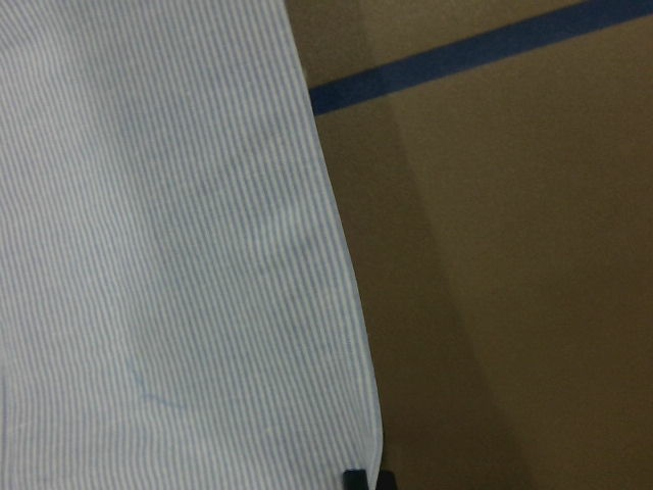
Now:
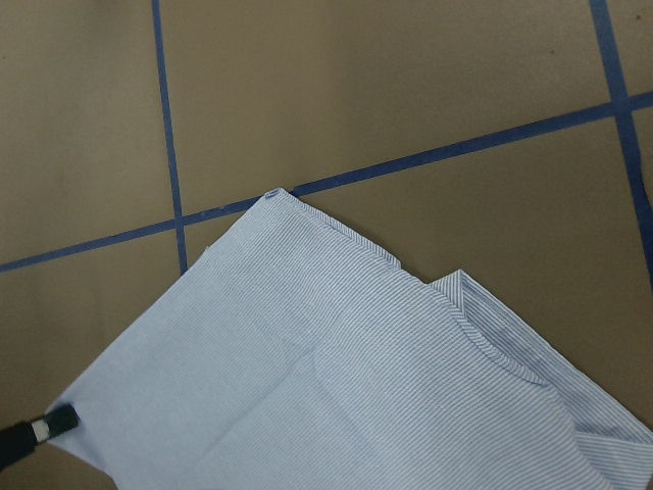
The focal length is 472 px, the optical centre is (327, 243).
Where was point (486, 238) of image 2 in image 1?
[404, 295]
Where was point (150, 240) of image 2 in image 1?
out of view
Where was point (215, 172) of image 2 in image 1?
out of view
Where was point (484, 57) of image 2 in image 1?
out of view
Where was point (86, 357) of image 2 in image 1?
out of view
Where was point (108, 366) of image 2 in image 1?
out of view
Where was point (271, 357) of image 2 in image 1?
out of view
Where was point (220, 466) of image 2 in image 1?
out of view
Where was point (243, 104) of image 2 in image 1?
out of view
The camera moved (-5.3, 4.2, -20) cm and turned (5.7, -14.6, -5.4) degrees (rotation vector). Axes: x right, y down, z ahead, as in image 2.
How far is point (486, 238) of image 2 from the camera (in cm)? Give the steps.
Match in image 1: (404, 295)
Lens distortion: small
Corrected for the turn = (404, 295) rotated by (-5.7, 14.6, 5.4) degrees = (530, 363)
Shift in y = 363 - 238 = 125 px
Pixels from centre = 363 - 243 = 120 px
Depth = (focal length * move down - pixels from centre * move ahead) / shift = (472 * 4.2 - 120 * (-20)) / 125 = (1982.4 - (-2400)) / 125 = 4382.4 / 125 = 35.1 cm
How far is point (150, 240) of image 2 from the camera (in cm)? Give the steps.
Match in image 1: out of view, so can't triangulate
Estimated depth ~ 49.5 cm
